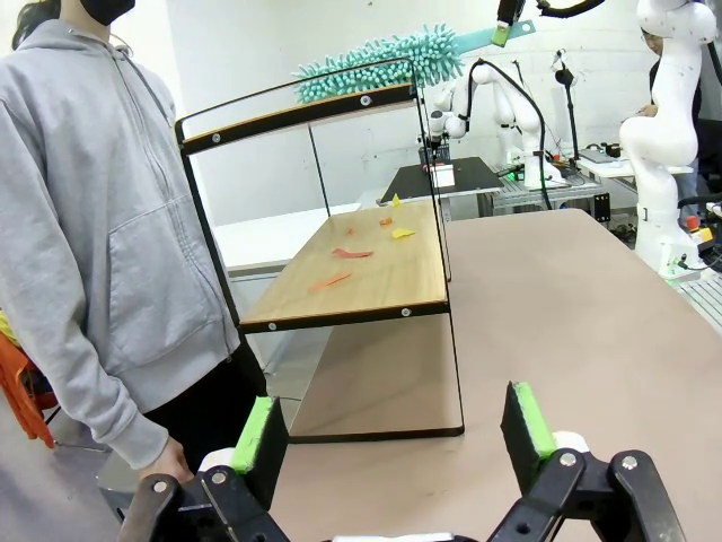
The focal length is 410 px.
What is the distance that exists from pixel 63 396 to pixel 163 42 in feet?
5.956

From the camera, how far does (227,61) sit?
2198 millimetres

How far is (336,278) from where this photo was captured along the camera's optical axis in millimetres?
441

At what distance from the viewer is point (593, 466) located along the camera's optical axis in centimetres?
8.8

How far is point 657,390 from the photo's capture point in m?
0.376

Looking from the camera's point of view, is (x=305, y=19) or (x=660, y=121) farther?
(x=305, y=19)

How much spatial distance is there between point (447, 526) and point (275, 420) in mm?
259

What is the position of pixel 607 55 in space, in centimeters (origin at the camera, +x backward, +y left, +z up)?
(-280.6, -219.1, 197.4)

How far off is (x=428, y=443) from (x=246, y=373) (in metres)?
0.454

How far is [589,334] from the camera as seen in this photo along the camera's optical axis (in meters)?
0.508

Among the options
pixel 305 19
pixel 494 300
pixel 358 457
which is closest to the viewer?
pixel 358 457

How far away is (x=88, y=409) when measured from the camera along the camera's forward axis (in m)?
0.389

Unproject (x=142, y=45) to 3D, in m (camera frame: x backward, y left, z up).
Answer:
(-1.547, 1.054, 1.112)

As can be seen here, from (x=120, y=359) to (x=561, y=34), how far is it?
3804 mm

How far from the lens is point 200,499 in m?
0.090

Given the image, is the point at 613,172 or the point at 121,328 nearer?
the point at 121,328

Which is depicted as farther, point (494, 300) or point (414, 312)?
point (494, 300)

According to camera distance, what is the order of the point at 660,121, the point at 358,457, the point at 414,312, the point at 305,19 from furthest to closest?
the point at 305,19 > the point at 660,121 > the point at 358,457 > the point at 414,312

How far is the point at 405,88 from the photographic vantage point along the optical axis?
0.908 ft

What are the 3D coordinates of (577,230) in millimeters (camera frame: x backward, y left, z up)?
(-876, -510, 110)

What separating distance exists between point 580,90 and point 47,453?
4.595 m

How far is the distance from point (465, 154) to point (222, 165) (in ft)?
6.722

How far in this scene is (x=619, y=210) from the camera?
329.4 cm
